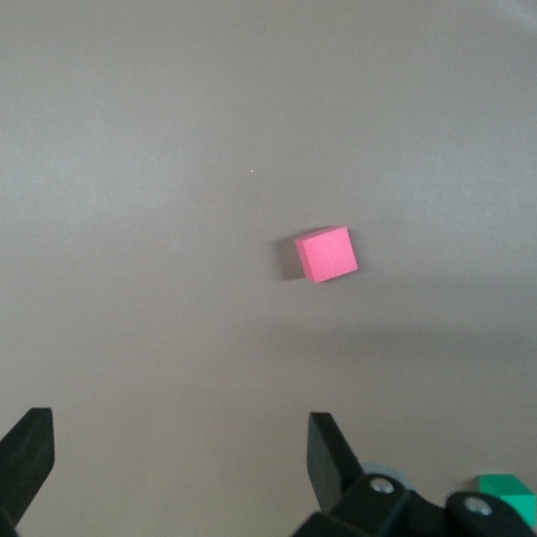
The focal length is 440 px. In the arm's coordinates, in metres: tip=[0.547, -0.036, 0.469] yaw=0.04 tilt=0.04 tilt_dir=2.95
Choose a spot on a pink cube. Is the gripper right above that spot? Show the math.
Pink cube: pixel (324, 251)
Where the gripper would land: (215, 290)
Gap right in the picture: about 0.145 m
Gap up in the picture: about 0.057 m
Picture right, in the arm's axes = (cos(yaw), sin(yaw)) = (cos(0.04), sin(0.04)) = (0.999, 0.040)
Picture up, in the arm's axes = (-sin(yaw), cos(yaw)) = (-0.040, 0.999)
Move = gap right * picture right + gap up * picture up = 0.145 * (0.999, 0.040) + 0.057 * (-0.040, 0.999) = (0.143, 0.063) m
New position = tip + move = (0.547, -0.036) + (0.143, 0.063) = (0.690, 0.027) m
Length of the move = sqrt(0.143^2 + 0.063^2) = 0.156 m
Lined up (within 0.02 m)? 0.156 >= 0.02, so no
